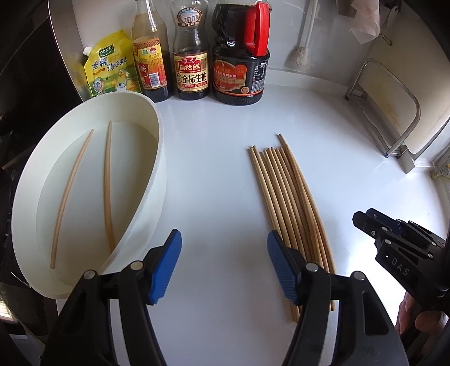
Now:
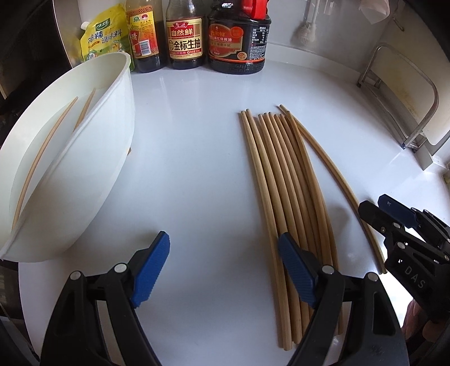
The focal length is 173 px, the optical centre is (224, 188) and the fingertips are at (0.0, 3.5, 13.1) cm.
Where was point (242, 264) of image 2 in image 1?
[249, 262]
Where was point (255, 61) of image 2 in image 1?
[256, 93]
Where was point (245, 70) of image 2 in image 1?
[247, 102]
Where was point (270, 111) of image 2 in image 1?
[272, 146]
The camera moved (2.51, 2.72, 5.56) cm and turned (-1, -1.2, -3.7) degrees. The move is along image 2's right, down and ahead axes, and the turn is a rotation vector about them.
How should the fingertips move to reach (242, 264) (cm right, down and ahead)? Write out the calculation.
Match in image 1: (249, 262)
Lens distortion: too large to triangulate
Estimated depth ≈ 11.7 cm
Right of the camera ≈ 1.3 cm
Down from the camera ≈ 5.6 cm
Offset = (right, down, depth) − fingertips = (1.3, 5.6, 11.7) − (0.0, 3.5, 13.1) = (1.3, 2.1, -1.4) cm
Is that point where the fingertips would close? maybe
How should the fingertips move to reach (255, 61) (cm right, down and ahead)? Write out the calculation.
Match in image 1: (256, 93)
Lens distortion: too large to triangulate
Estimated depth ≈ 21.8 cm
Right of the camera ≈ 4.9 cm
Down from the camera ≈ -20.2 cm
Offset = (right, down, depth) − fingertips = (4.9, -20.2, 21.8) − (0.0, 3.5, 13.1) = (4.9, -23.7, 8.7) cm
Is that point where the fingertips would close? no
